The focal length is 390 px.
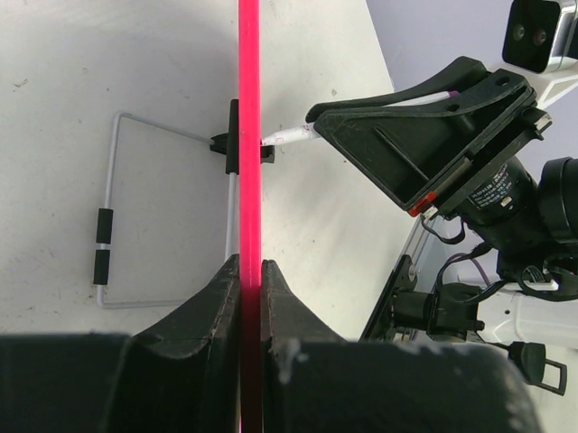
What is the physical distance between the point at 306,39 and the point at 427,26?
0.897ft

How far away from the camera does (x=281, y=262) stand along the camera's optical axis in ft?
1.490

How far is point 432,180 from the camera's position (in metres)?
0.249

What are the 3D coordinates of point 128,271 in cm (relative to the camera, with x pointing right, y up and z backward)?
(-12.8, -4.4, -30.4)

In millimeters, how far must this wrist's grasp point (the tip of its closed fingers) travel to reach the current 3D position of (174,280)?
213

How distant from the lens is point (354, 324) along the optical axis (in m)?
0.585

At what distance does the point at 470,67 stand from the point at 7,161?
308 mm

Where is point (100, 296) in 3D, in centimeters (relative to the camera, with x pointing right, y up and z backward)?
(-14.2, -6.0, -28.6)

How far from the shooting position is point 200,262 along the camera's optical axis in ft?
1.185

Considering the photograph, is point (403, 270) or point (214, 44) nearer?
point (214, 44)

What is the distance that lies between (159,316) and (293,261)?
189 mm

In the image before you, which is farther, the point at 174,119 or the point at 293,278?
the point at 293,278

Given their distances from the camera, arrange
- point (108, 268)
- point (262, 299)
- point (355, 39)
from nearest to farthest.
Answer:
point (262, 299) < point (108, 268) < point (355, 39)

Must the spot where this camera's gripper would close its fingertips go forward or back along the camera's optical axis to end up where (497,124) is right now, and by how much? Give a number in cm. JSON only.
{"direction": "forward", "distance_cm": 8.9}

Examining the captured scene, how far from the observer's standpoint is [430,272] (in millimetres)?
812

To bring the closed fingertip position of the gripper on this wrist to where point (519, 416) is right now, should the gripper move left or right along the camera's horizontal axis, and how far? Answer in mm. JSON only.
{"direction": "right", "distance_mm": 32}

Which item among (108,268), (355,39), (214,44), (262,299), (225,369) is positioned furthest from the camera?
(355,39)

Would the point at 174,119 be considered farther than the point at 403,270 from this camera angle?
No

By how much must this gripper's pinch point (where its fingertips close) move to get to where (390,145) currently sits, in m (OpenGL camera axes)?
(0.075, 0.062, -0.095)

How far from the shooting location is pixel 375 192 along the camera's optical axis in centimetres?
64.1

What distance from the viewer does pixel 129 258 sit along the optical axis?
1.002 feet

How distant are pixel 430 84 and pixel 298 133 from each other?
0.327ft

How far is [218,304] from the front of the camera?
95 mm

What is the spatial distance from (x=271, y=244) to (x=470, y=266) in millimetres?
619

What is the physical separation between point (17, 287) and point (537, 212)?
0.362 m

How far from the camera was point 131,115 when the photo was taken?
30.9cm

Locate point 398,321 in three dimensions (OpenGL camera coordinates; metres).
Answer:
(0.179, -0.173, -0.649)
